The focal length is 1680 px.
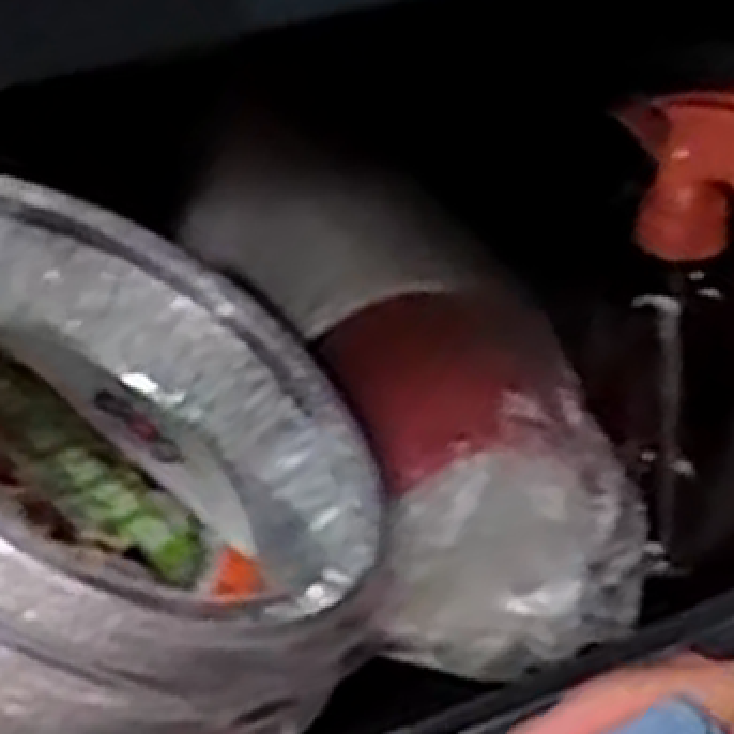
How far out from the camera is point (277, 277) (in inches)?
24.08

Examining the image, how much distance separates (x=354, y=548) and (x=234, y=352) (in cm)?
8.9

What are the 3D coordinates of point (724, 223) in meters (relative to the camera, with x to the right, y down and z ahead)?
(0.118, -0.047, 0.562)

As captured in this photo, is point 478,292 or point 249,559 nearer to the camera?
point 249,559

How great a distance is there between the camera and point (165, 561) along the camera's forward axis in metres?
0.50

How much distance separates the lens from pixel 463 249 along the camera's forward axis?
0.62 m

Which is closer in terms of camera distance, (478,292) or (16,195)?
(16,195)

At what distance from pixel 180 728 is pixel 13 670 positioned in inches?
1.85

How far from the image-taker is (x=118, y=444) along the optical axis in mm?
532

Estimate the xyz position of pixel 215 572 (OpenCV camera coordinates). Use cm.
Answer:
(-4.7, 6.3, 51.1)

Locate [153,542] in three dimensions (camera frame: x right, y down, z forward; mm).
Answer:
(-65, 53, 505)

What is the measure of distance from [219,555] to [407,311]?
12.1 centimetres

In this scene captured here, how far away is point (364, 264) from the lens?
608mm

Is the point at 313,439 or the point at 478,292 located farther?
the point at 478,292

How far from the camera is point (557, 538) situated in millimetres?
539

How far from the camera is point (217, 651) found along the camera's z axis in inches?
16.81

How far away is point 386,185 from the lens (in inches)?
25.62

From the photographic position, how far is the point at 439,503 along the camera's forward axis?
523 mm

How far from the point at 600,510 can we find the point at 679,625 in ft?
0.28

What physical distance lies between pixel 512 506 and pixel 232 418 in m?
0.10

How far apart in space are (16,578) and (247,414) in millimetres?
157
